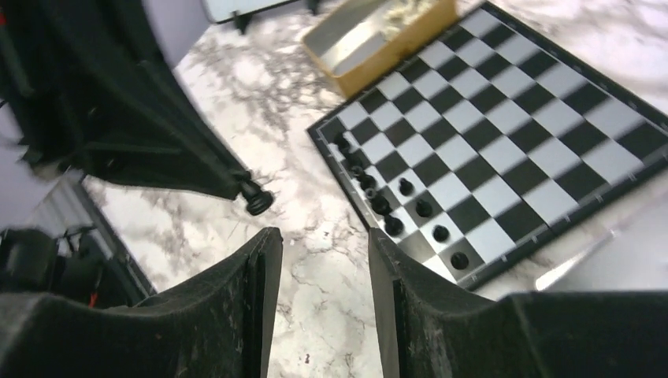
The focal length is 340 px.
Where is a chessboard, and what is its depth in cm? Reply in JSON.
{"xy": [495, 141], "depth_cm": 35.3}
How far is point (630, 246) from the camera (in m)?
0.286
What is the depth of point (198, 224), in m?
0.497
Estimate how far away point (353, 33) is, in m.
0.517
